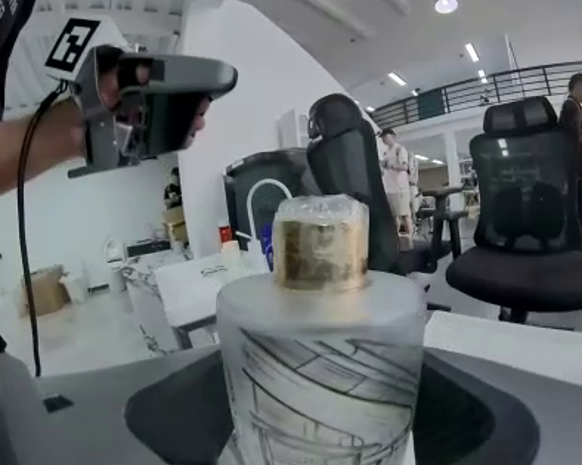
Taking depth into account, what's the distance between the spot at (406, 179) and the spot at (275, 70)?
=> Around 2.31 meters.
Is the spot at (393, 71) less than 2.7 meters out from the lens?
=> Nope.
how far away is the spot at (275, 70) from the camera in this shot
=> Around 2.69 meters.
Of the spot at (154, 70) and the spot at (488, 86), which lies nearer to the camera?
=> The spot at (154, 70).
